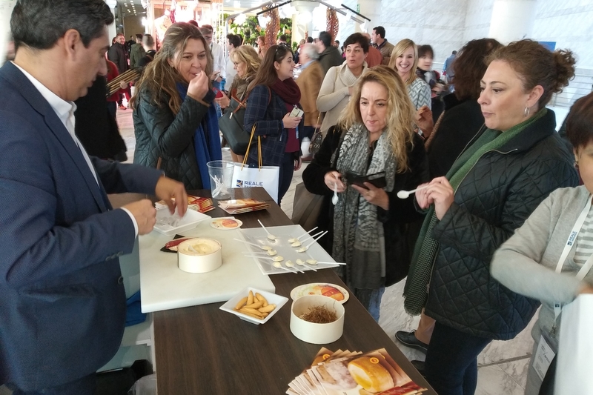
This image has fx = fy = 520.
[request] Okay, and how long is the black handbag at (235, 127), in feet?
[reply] About 1.3 feet.
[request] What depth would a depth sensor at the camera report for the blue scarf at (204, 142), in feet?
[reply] About 7.7 feet.
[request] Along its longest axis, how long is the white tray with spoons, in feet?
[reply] About 1.0 feet.
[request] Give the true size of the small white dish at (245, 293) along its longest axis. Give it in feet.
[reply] About 0.6 feet.
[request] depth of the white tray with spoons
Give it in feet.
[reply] About 5.5 feet.
